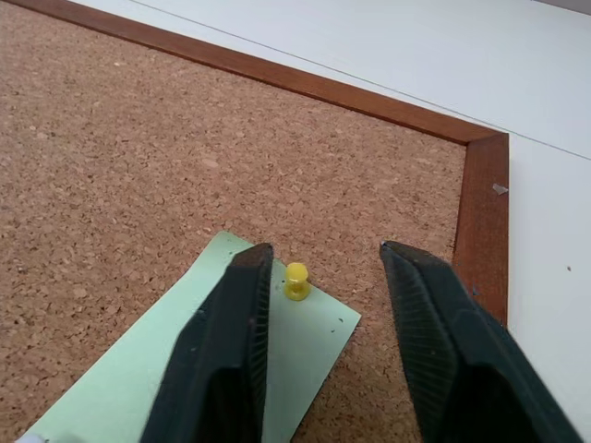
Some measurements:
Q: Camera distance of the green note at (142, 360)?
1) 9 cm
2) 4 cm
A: 1
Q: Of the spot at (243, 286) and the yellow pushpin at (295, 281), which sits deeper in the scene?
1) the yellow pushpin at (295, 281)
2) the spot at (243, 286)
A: 1
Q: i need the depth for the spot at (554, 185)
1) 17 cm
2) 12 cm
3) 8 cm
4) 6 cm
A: 1
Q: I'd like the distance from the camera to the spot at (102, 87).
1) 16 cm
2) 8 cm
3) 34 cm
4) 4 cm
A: 1
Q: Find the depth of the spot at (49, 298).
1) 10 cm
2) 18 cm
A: 1
